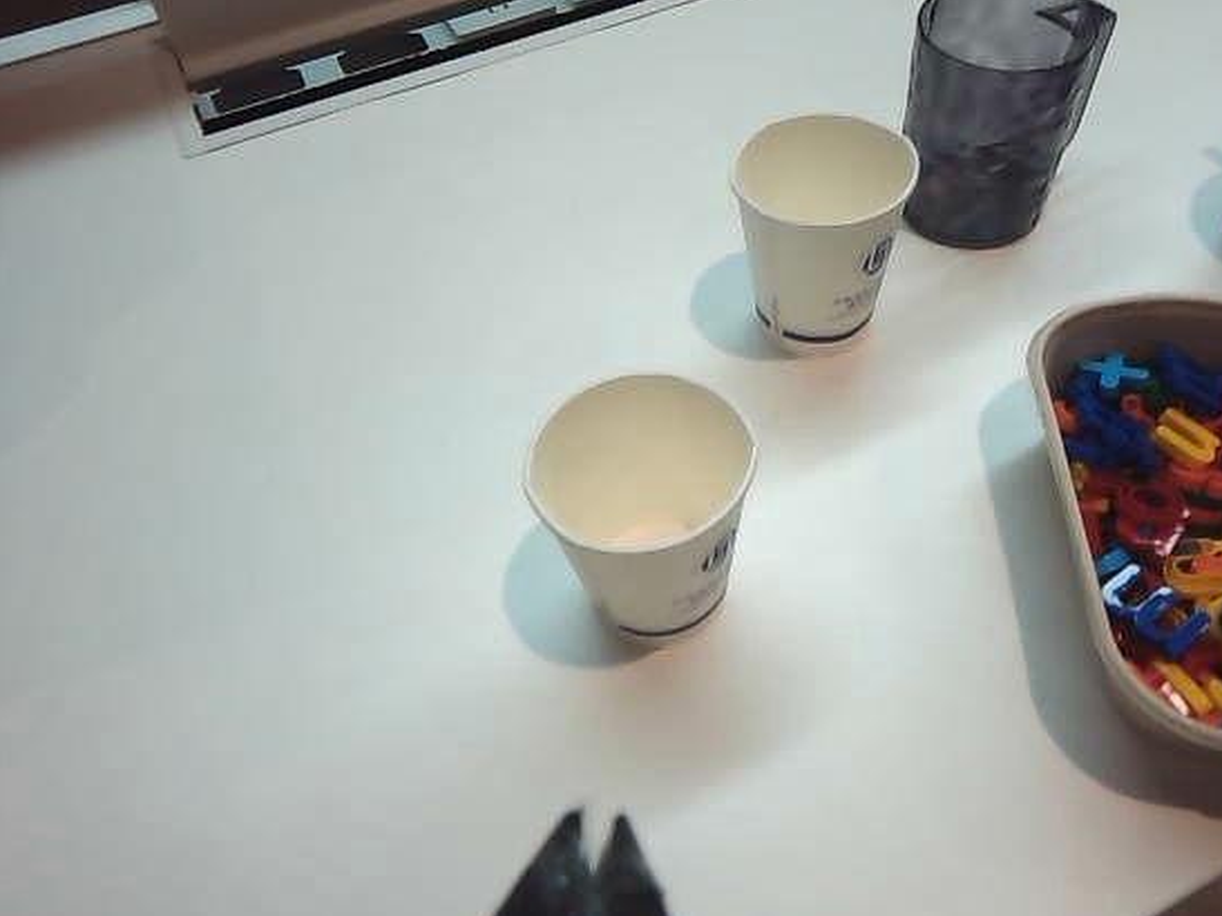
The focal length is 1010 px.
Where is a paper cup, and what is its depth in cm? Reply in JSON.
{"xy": [640, 468], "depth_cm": 37.4}
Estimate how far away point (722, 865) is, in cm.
32.9
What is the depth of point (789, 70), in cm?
59.4
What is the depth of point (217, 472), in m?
0.436
